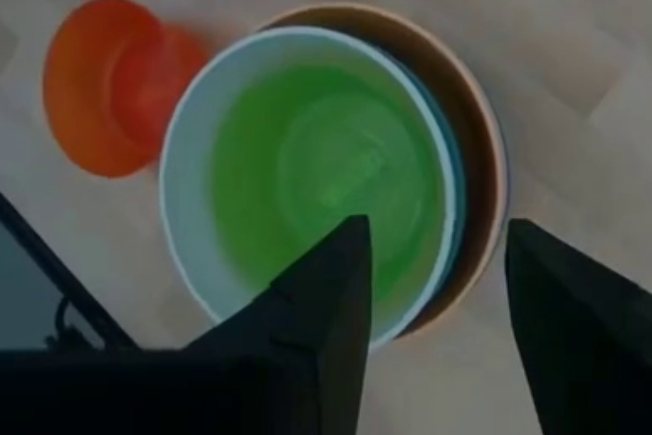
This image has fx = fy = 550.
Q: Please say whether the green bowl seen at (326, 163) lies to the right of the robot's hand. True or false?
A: False.
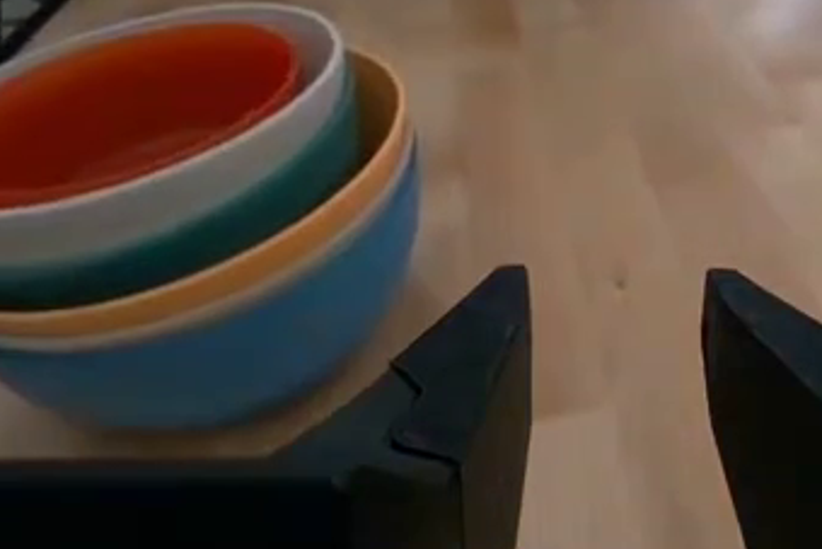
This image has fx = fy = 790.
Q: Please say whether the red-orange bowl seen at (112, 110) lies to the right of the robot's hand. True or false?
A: False.
